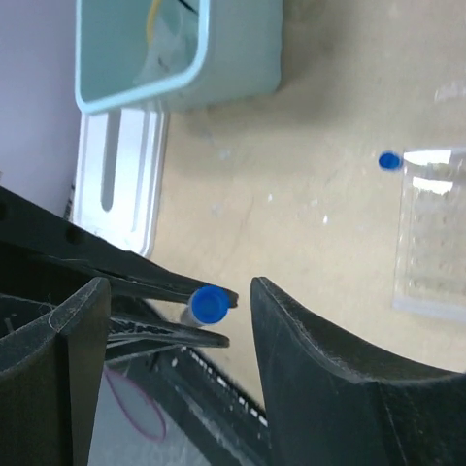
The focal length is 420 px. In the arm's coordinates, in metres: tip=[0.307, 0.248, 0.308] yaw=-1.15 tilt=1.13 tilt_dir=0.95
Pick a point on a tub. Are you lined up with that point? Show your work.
Tub: at (241, 58)
Where the gripper would land if it went straight down: (439, 258)
Error right in the picture ≈ -0.134 m
Error up in the picture ≈ 0.182 m
Picture right, in the arm's axes = (cos(yaw), sin(yaw)) = (cos(-1.15), sin(-1.15)) = (0.408, -0.913)
Picture up, in the arm's axes = (-sin(yaw), cos(yaw)) = (0.913, 0.408)
Move = error right × picture right + error up × picture up = -0.134 × (0.408, -0.913) + 0.182 × (0.913, 0.408) = (0.111, 0.197) m
Target = tip + move = (0.307, 0.248) + (0.111, 0.197) = (0.418, 0.445) m
Length of the move = √(0.111² + 0.197²) = 0.226 m
Lined up (within 0.02 m)? 0.226 ≥ 0.02, so no
